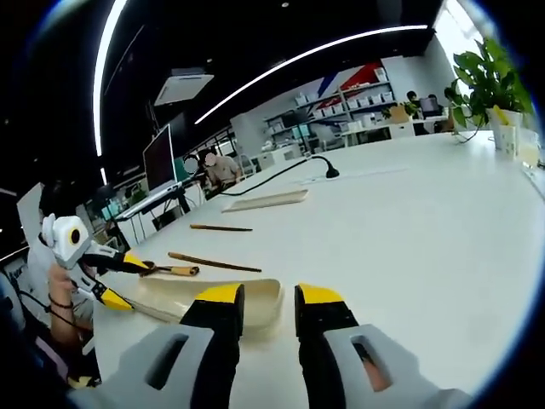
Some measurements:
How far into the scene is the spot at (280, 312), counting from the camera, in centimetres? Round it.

It's 13 centimetres away.

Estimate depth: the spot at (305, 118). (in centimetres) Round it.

It's 362 centimetres away.

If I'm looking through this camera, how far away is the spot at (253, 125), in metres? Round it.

About 5.59 metres.

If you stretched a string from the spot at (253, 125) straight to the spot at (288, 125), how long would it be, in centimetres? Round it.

~228 centimetres

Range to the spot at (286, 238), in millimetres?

Looks like 244 millimetres.

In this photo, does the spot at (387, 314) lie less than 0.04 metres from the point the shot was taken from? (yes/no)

no

